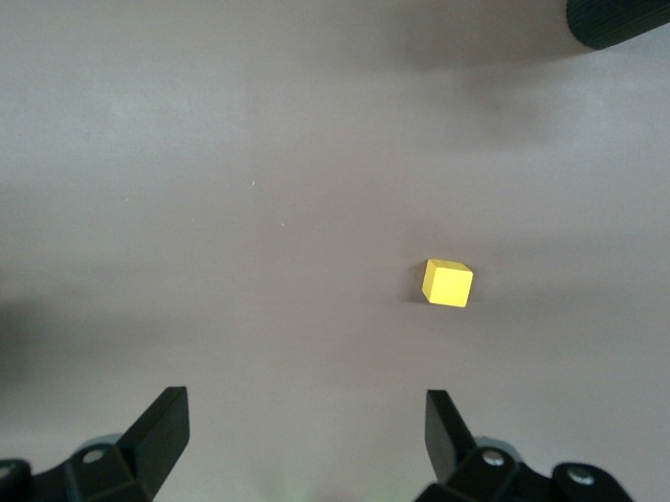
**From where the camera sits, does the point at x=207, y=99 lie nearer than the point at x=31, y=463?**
Yes

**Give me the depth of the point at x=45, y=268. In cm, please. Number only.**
56.3

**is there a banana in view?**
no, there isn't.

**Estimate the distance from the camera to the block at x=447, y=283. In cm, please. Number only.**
51.1

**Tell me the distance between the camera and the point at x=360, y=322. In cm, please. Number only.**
58.1

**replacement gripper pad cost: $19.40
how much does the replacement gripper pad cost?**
$19.40

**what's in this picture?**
a small yellow block sits on a plain greyish surface, with black gripper fingers at the bottom and a dark rounded object in the top right corner.

